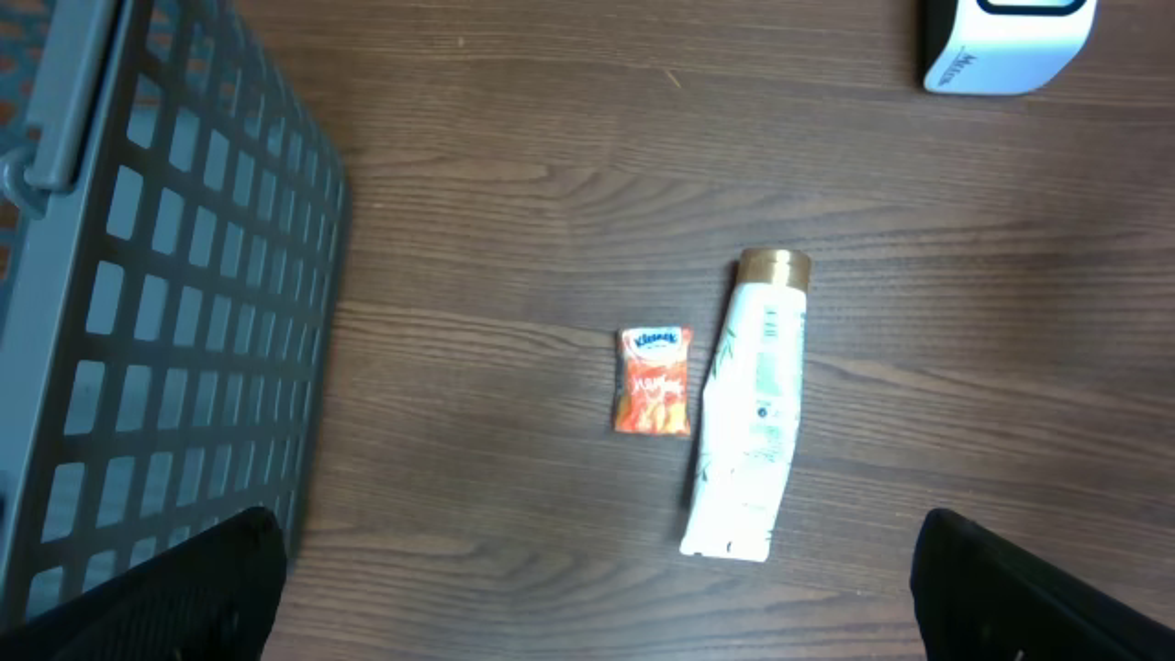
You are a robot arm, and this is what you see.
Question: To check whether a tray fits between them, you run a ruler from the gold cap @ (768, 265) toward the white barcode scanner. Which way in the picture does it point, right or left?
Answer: Right

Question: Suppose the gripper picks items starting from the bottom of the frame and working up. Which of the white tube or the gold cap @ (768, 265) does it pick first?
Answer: The white tube

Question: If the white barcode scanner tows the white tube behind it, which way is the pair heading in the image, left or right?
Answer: Right

